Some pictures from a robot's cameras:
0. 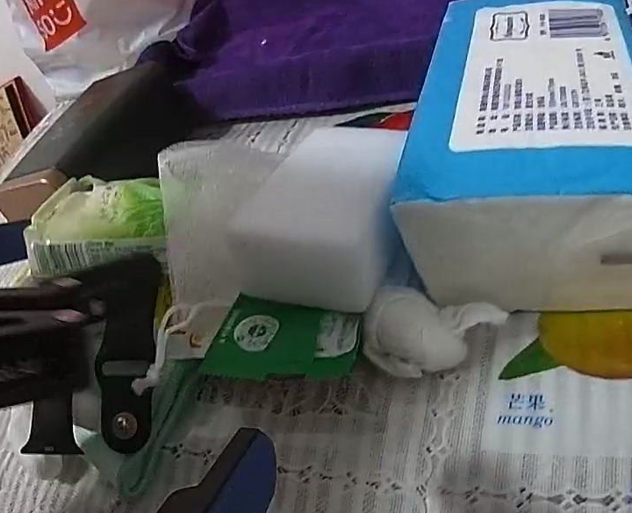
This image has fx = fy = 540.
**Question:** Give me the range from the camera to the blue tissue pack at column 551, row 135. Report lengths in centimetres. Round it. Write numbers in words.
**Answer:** Fifteen centimetres

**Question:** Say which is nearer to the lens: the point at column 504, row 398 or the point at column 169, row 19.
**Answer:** The point at column 504, row 398

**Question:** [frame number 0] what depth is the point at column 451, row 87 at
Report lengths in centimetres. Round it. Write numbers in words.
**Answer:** Nineteen centimetres

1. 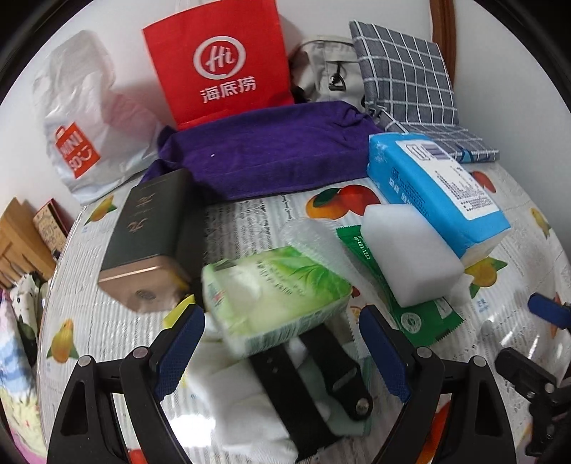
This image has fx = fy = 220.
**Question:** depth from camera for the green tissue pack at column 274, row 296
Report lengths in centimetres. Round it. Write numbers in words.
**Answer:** Eleven centimetres

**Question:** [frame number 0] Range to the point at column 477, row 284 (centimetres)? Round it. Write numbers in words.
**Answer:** Seventeen centimetres

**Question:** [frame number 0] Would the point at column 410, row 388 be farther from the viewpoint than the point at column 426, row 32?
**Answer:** No

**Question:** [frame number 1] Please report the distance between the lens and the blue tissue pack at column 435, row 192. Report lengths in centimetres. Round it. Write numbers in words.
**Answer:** Fourteen centimetres

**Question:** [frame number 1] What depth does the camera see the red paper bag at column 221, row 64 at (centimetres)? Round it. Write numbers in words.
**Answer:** Twenty-six centimetres

